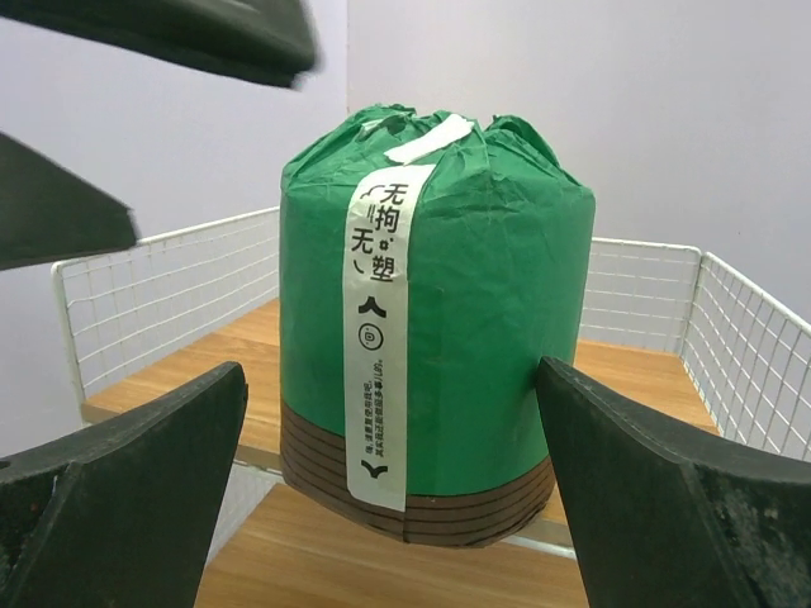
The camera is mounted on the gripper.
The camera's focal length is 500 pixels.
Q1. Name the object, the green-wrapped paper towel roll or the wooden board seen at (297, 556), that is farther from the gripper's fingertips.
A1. the wooden board

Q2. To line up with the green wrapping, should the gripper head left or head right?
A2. right

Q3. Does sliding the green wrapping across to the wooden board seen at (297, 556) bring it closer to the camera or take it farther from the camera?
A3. farther

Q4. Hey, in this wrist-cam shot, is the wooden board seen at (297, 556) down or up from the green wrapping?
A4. down

